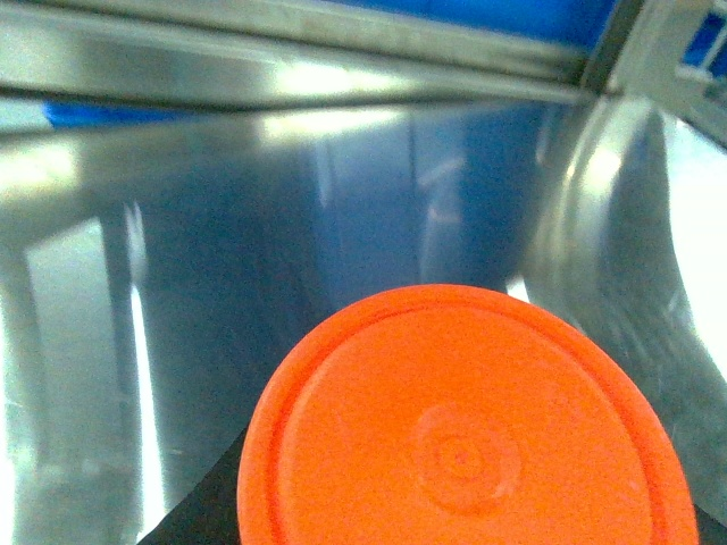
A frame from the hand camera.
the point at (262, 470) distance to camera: 6cm
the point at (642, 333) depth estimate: 24cm
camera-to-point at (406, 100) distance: 40cm
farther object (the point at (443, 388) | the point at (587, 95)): the point at (587, 95)
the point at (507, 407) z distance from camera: 6cm
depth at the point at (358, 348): 7cm
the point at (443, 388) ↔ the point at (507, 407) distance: 1cm
